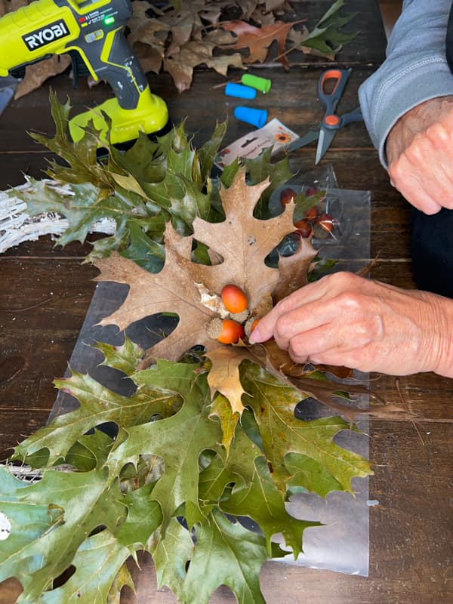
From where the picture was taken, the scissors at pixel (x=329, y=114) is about 1.04 m away.
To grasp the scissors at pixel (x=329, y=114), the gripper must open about 0.06 m.
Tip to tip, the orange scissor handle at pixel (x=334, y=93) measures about 0.07 m.
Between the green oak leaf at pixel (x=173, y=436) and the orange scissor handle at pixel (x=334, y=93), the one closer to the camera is the green oak leaf.
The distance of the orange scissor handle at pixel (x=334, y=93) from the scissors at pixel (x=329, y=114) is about 0.03 m.
